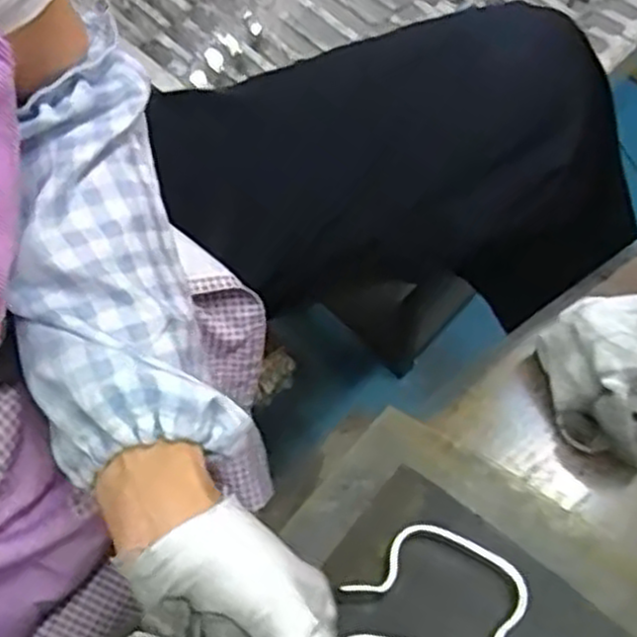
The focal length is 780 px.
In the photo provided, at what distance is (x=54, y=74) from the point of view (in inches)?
14.55

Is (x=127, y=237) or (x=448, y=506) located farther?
(x=448, y=506)

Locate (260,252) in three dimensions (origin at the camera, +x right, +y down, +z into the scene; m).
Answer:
(-0.040, -0.046, 0.533)

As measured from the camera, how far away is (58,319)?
0.351m

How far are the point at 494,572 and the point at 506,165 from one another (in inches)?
9.90

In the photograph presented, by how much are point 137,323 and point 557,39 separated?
311 mm

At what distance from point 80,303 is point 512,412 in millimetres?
255

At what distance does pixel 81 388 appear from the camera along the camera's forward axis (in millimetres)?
337

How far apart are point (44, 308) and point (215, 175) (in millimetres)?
196

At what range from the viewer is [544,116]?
19.29 inches

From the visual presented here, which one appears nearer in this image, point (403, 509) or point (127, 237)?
point (127, 237)

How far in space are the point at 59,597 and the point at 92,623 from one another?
0.042 metres

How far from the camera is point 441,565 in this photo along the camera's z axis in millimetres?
415

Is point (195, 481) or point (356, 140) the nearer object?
point (195, 481)

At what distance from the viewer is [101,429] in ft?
1.129

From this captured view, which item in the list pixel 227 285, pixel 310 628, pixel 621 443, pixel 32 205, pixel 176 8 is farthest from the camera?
pixel 176 8

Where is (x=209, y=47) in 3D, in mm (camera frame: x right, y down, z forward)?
(-125, -310, 876)

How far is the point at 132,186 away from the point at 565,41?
0.280 m

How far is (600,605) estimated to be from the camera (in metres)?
0.406

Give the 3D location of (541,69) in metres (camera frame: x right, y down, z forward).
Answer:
(0.139, -0.155, 0.484)

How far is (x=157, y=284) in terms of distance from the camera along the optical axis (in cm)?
38.7

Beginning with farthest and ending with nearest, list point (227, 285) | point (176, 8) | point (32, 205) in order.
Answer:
point (176, 8)
point (227, 285)
point (32, 205)

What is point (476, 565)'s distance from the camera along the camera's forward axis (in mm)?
413
